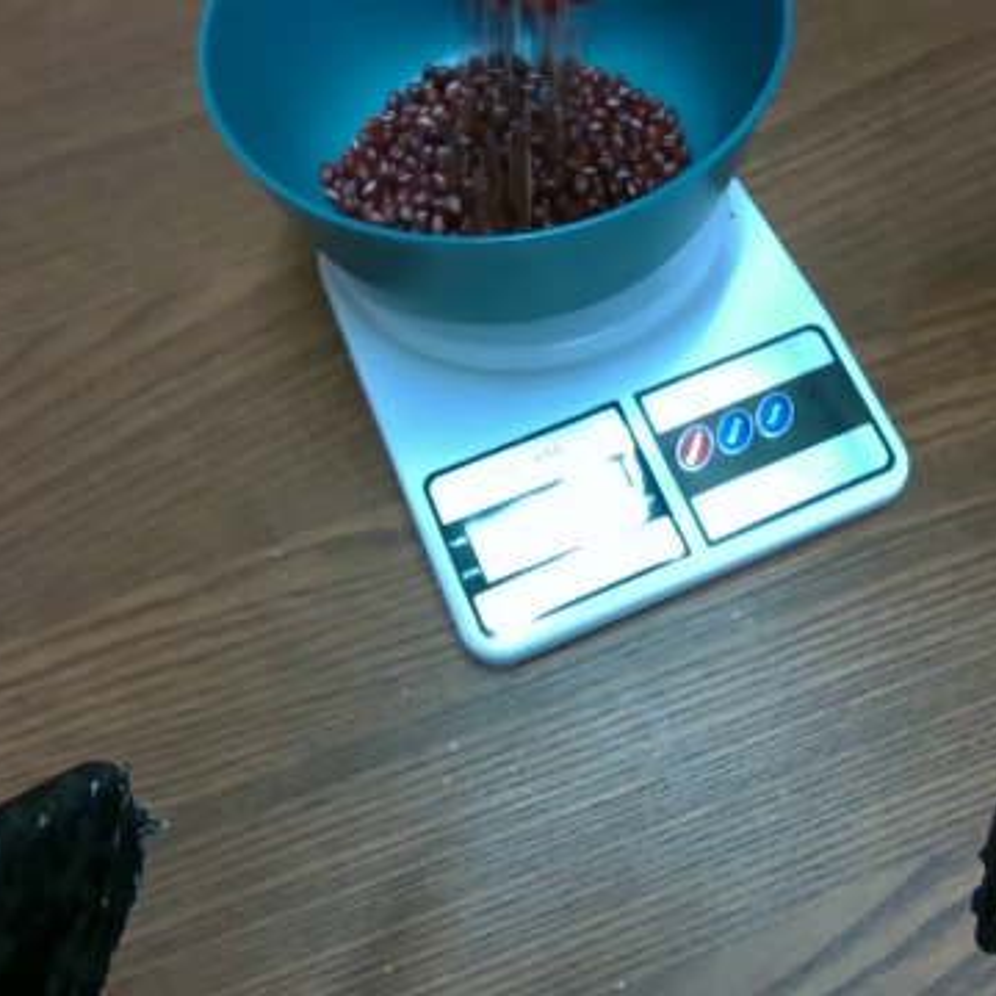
5.1 in forward along the gripper axis — would that still leave it short of the scale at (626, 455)?
(A) Yes
(B) No
-> A
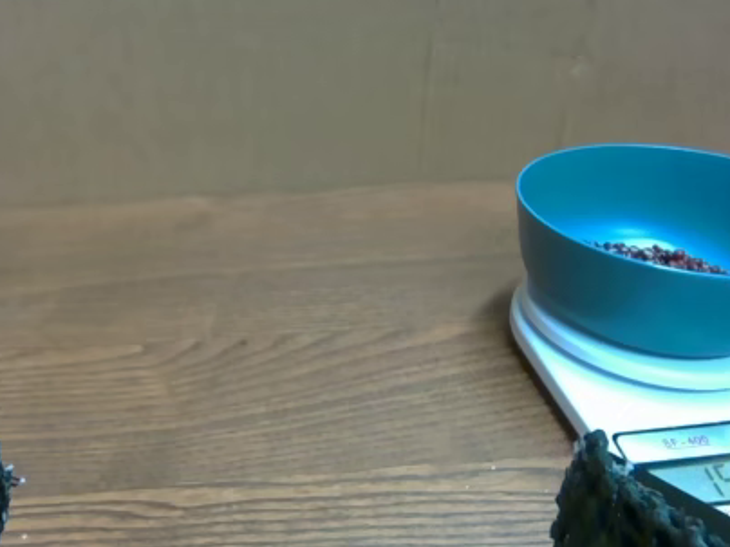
8 in forward along the gripper axis — would that still leave it short of the blue bowl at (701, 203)?
(A) No
(B) Yes
-> B
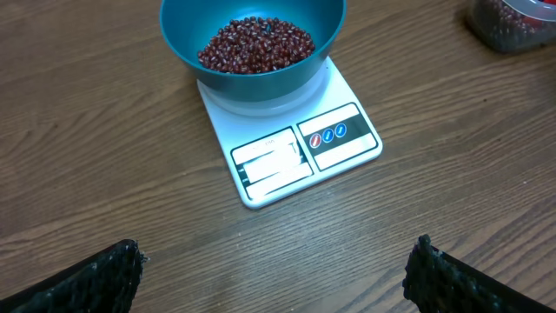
4 in forward along the gripper axis — would that still leave it short of the scale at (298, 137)?
(A) No
(B) Yes
-> B
